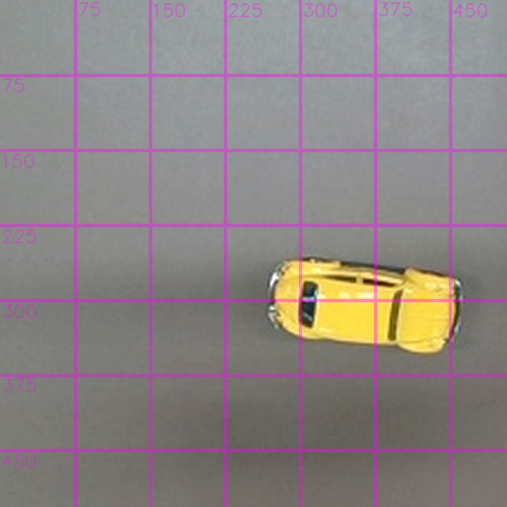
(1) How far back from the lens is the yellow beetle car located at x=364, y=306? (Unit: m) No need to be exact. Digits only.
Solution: 0.49
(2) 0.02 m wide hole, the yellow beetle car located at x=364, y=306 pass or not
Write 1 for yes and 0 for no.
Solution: 0
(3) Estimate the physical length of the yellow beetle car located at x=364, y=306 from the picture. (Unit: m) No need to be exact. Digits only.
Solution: 0.11
